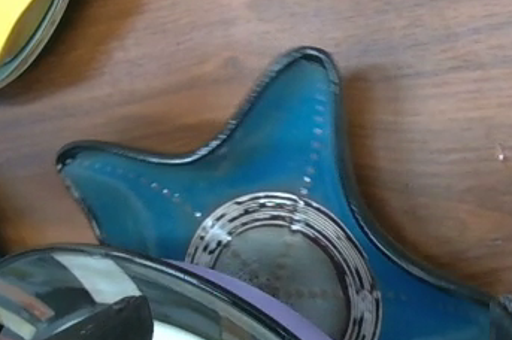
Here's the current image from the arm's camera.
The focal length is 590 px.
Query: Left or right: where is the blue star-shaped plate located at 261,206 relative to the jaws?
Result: The answer is left.
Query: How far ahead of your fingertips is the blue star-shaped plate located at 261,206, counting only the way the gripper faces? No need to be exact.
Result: Approx. 10 cm.
